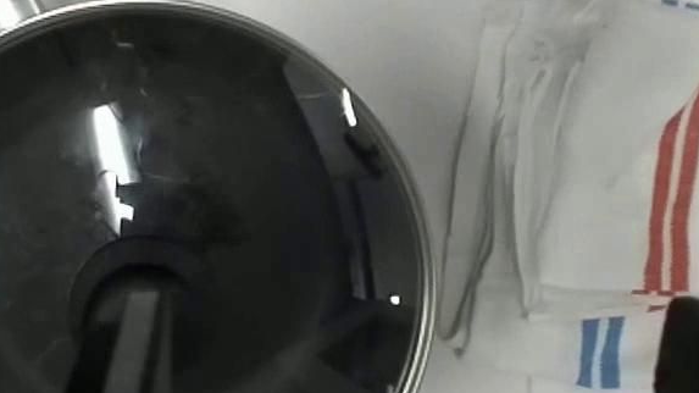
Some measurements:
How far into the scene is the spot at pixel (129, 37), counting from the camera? 37.7 cm
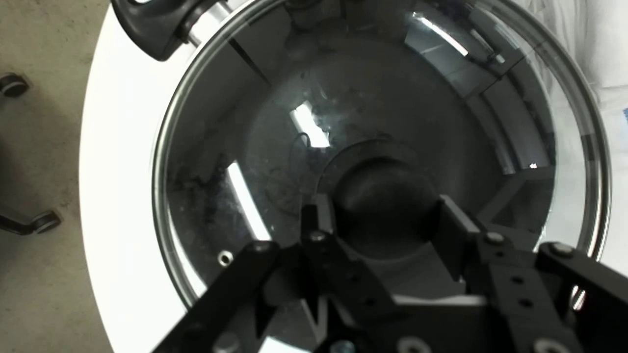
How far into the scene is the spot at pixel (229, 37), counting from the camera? 22.2 cm
